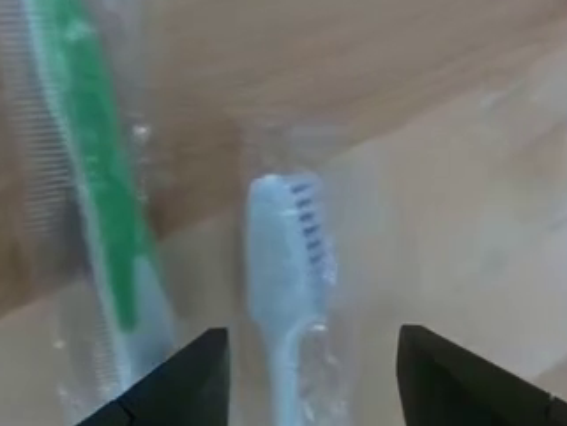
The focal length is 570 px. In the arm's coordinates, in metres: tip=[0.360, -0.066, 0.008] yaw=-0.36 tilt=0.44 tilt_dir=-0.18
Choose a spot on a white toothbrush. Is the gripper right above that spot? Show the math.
White toothbrush: pixel (283, 303)
Going straight down, the gripper lands at: (309, 337)
Gap right in the picture ≈ -0.005 m
Gap up in the picture ≈ 0.008 m
Picture right, in the arm's axes = (cos(yaw), sin(yaw)) = (cos(-0.36), sin(-0.36)) = (0.936, -0.352)
Picture up, in the arm's axes = (-sin(yaw), cos(yaw)) = (0.352, 0.936)
Move = gap right × picture right + gap up × picture up = -0.005 × (0.936, -0.352) + 0.008 × (0.352, 0.936) = (-0.002, 0.009) m
Target = tip + move = (0.360, -0.066) + (-0.002, 0.009) = (0.358, -0.057) m
Distance to move = √((-0.002)² + 0.009²) = 0.009 m
Lined up (within 0.02 m)? 0.009 < 0.02, so yes
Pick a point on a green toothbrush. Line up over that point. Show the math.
Green toothbrush: pixel (98, 174)
Going straight down, the gripper lands at: (309, 337)
Gap right in the picture ≈ -0.036 m
Gap up in the picture ≈ 0.034 m
Picture right, in the arm's axes = (cos(yaw), sin(yaw)) = (cos(-0.36), sin(-0.36)) = (0.936, -0.352)
Picture up, in the arm's axes = (-sin(yaw), cos(yaw)) = (0.352, 0.936)
Move = gap right × picture right + gap up × picture up = -0.036 × (0.936, -0.352) + 0.034 × (0.352, 0.936) = (-0.022, 0.044) m
Target = tip + move = (0.360, -0.066) + (-0.022, 0.044) = (0.338, -0.022) m
Distance to move = √((-0.022)² + 0.044²) = 0.049 m
Lined up to begin with (within 0.02 m)? 0.049 ≥ 0.02, so no
